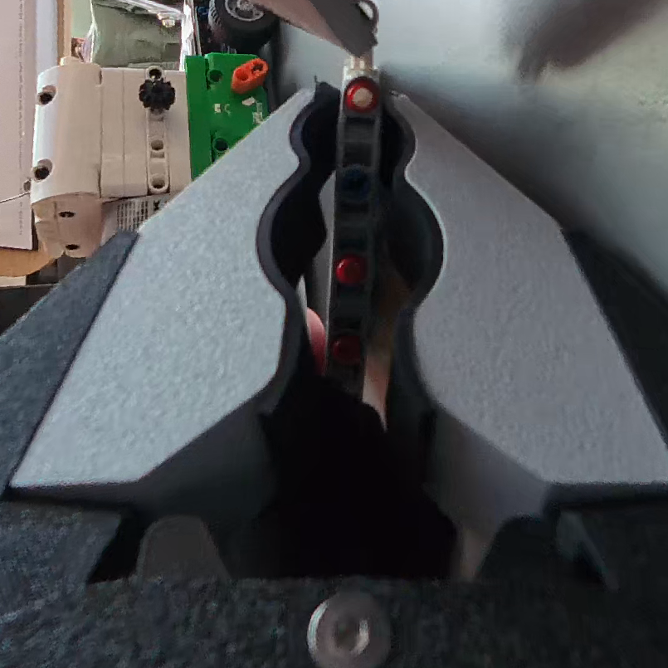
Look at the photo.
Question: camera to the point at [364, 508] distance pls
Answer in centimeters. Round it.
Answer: 14 centimeters

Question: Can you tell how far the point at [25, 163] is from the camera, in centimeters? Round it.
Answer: 52 centimeters

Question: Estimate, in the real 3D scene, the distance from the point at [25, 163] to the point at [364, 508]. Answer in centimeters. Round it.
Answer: 49 centimeters

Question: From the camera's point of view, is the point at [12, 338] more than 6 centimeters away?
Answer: Yes

